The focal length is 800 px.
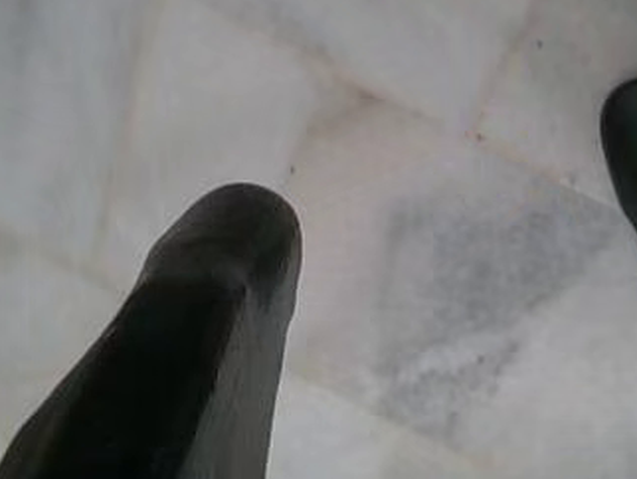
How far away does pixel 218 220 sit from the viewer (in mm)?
91

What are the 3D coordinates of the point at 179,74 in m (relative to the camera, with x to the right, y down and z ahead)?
(-0.101, -0.122, 0.601)

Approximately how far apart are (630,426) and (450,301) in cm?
16.5

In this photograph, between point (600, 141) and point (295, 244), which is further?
point (600, 141)

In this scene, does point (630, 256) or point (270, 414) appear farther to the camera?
point (630, 256)

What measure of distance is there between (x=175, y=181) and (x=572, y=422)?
35.4cm

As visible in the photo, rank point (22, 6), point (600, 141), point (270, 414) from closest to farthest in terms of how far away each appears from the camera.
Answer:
point (270, 414)
point (600, 141)
point (22, 6)

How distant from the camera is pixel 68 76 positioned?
62.7 centimetres

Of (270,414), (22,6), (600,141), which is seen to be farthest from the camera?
(22,6)

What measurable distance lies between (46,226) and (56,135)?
75 mm

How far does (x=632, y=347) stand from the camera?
0.56 m

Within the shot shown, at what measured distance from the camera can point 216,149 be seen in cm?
61.3

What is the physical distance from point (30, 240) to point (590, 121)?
44.8 cm

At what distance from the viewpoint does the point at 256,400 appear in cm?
8.4

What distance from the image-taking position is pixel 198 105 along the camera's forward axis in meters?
0.60

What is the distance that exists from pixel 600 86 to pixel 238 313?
1.677 feet

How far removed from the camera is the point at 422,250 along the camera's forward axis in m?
0.59

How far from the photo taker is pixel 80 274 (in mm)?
666

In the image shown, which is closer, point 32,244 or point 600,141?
point 600,141

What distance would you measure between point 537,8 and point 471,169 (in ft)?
0.40

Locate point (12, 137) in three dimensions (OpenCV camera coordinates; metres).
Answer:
(-0.235, -0.080, 0.653)

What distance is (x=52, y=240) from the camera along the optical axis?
666 millimetres

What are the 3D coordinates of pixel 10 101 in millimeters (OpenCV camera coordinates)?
(-235, -107, 647)
